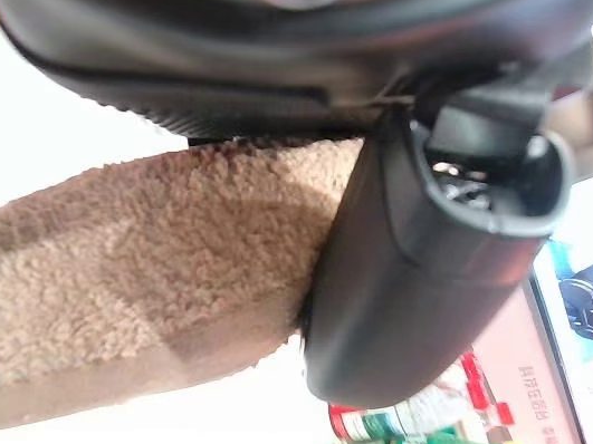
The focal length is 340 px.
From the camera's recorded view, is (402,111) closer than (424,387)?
Yes

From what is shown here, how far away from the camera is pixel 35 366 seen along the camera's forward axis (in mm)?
80

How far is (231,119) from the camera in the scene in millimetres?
72

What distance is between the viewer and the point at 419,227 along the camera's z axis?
5.9 cm

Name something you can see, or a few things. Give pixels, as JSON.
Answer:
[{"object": "cloth", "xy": [132, 277]}]

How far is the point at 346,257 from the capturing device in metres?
0.072

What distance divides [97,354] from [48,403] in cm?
2.5

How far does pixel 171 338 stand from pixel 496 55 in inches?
3.43

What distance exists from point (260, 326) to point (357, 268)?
0.029 m

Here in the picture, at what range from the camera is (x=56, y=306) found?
0.082 meters

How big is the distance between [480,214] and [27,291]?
0.331ft

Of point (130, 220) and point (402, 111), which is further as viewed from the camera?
point (130, 220)

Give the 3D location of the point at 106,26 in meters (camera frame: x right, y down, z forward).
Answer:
(-0.028, -0.028, 0.049)

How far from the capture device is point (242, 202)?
0.076m

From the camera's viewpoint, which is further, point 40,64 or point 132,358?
point 132,358

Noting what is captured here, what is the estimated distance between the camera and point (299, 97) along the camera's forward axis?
62 millimetres

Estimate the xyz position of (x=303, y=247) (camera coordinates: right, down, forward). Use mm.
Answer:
(1, 6, 78)

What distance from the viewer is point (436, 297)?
0.064m
